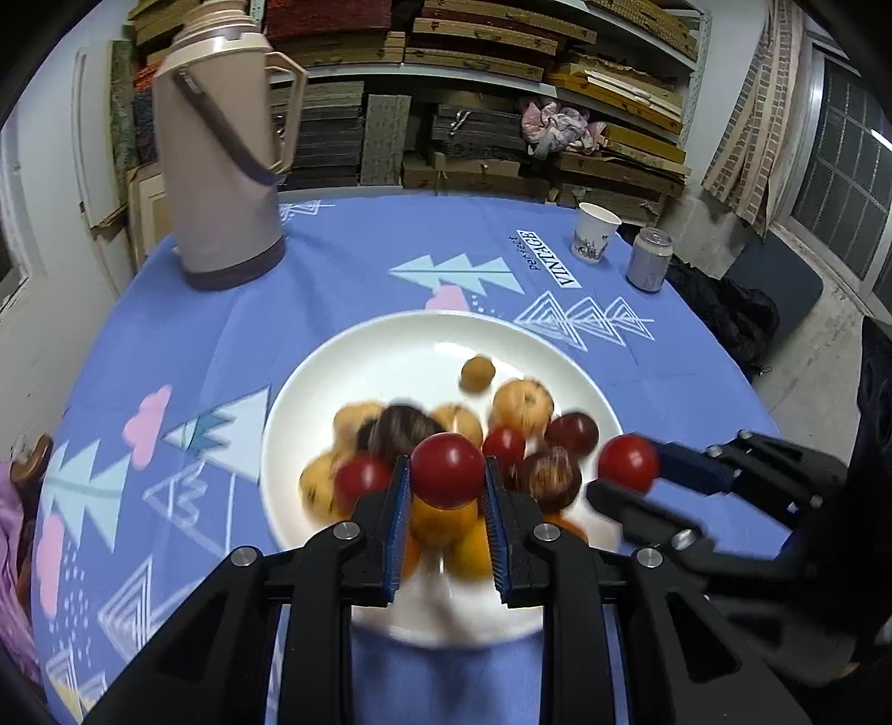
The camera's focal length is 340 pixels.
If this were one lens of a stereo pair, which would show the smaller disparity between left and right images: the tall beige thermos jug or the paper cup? the paper cup
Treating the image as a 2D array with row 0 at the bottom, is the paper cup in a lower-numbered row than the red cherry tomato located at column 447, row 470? no
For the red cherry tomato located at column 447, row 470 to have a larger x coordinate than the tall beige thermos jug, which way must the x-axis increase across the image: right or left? right
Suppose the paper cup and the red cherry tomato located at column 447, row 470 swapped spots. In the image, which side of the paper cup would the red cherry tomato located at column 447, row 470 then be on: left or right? right
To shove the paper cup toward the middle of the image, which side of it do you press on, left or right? right
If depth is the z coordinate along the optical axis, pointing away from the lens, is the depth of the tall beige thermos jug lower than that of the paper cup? yes
